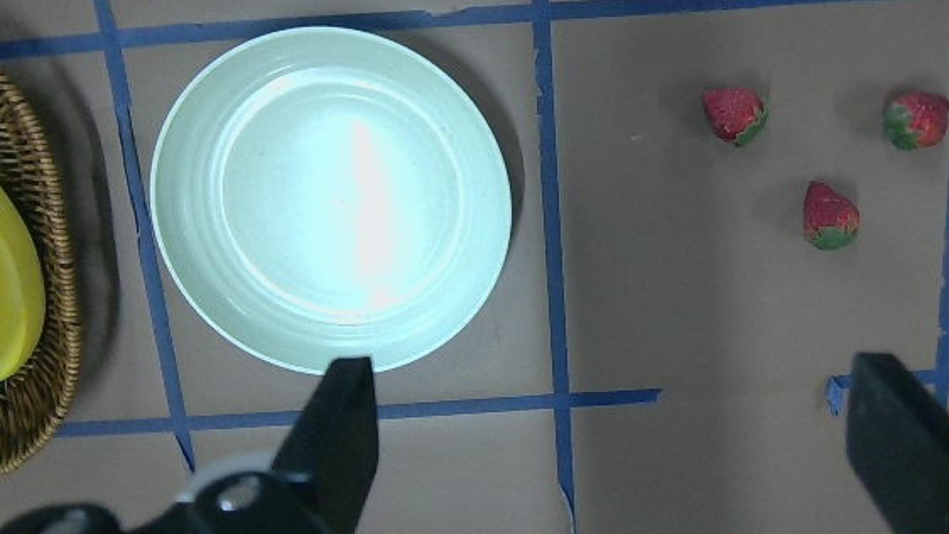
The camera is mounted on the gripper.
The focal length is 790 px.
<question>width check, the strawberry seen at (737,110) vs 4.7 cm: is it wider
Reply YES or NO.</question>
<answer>NO</answer>
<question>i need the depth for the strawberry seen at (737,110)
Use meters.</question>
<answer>0.428 m</answer>
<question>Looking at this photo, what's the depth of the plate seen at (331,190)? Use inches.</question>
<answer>17.7 in</answer>
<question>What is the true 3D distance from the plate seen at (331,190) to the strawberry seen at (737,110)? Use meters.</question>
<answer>0.231 m</answer>
